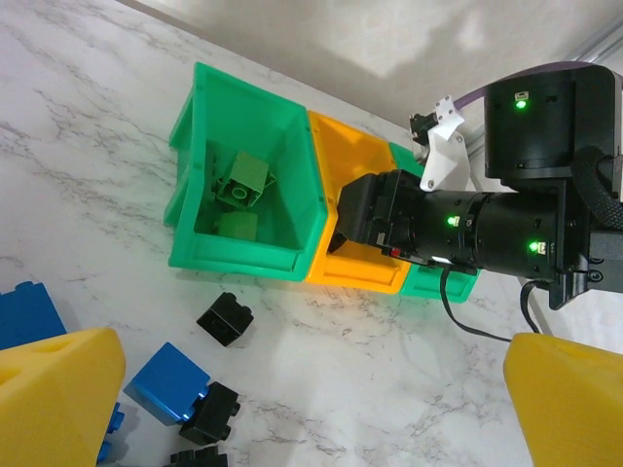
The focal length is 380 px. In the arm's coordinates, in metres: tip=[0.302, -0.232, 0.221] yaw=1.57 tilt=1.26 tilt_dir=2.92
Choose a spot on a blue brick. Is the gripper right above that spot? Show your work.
Blue brick: at (168, 382)
Spot straight below the gripper: (122, 452)
Gap right in the image ≈ 0.010 m
Gap up in the image ≈ 0.036 m
Image right, in the arm's axes = (cos(yaw), sin(yaw)) = (cos(1.57), sin(1.57)) = (0.001, 1.000)
Image up, in the arm's axes = (-sin(yaw), cos(yaw)) = (-1.000, 0.001)
Move = gap right · image right + gap up · image up = 0.010 · (0.001, 1.000) + 0.036 · (-1.000, 0.001) = (-0.036, 0.010) m
New position = tip + move = (0.302, -0.232) + (-0.036, 0.010) = (0.266, -0.222) m
Distance to move = √((-0.036)² + 0.010²) = 0.037 m
Lined up (within 0.02 m)? 0.037 ≥ 0.02, so no
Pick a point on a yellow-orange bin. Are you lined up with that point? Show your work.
Yellow-orange bin: at (336, 266)
Spot straight below the gripper: (122, 452)
Gap right in the image ≈ 0.133 m
Gap up in the image ≈ 0.163 m
Image right, in the arm's axes = (cos(yaw), sin(yaw)) = (cos(1.57), sin(1.57)) = (0.001, 1.000)
Image up, in the arm's axes = (-sin(yaw), cos(yaw)) = (-1.000, 0.001)
Move = gap right · image right + gap up · image up = 0.133 · (0.001, 1.000) + 0.163 · (-1.000, 0.001) = (-0.163, 0.133) m
New position = tip + move = (0.302, -0.232) + (-0.163, 0.133) = (0.139, -0.099) m
Distance to move = √((-0.163)² + 0.133²) = 0.210 m
Lined up (within 0.02 m)? 0.210 ≥ 0.02, so no
